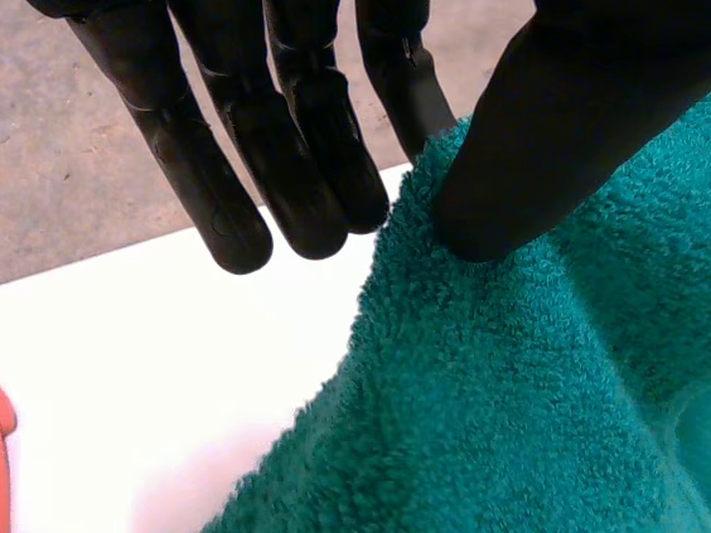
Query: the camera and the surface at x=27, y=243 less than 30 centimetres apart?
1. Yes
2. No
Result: 2
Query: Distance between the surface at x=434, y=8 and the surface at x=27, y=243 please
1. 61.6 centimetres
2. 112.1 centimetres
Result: 1
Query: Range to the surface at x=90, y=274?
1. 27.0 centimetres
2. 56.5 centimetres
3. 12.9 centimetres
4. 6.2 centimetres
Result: 2
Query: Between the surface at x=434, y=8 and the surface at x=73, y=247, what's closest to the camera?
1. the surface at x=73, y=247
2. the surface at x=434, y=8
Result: 1
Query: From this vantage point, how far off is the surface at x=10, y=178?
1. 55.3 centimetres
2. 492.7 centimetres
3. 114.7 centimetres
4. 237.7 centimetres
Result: 1
